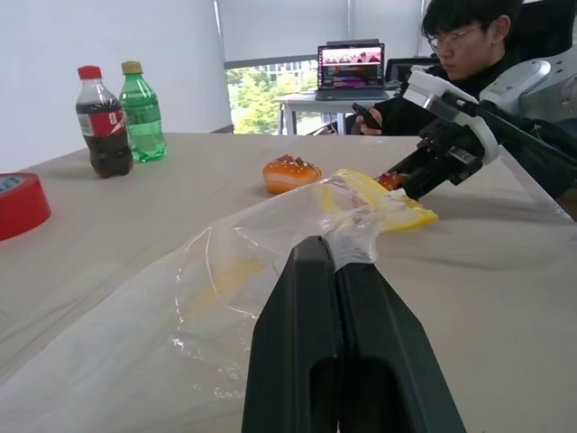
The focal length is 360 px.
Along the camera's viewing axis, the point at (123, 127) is 52.6 cm out.
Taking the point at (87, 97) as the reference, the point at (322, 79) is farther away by 108.3 cm.
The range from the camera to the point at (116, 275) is 29.7 cm.
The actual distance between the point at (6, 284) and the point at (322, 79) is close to 149.5 cm.
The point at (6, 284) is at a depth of 29.5 cm.
